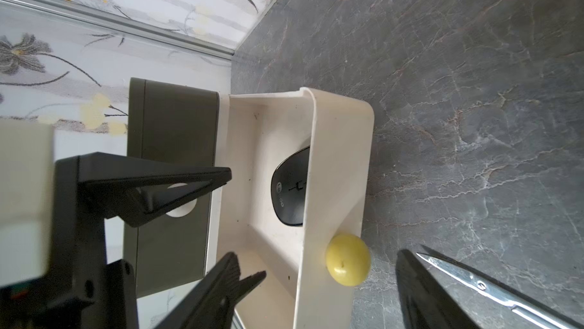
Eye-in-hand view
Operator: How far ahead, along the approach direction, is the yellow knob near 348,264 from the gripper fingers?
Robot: In the pointing direction, the distance still to close between the jaws and the yellow knob near 348,264 is 2.2 cm.
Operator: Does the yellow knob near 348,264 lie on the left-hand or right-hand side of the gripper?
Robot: To reach the yellow knob near 348,264, the hand has to go right.
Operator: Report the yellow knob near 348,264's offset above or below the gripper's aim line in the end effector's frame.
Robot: For the arm to point straight at the yellow knob near 348,264, its up/down shift in gripper coordinates is 2.9 cm down.
